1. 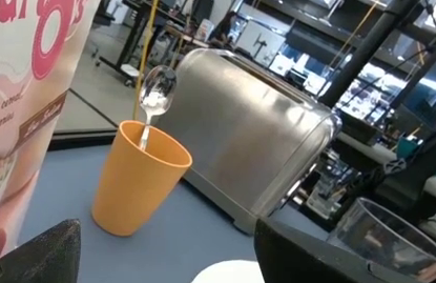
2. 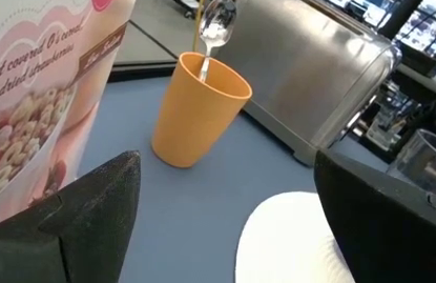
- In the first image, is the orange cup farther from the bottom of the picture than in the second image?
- No
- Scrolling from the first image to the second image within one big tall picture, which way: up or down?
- Down
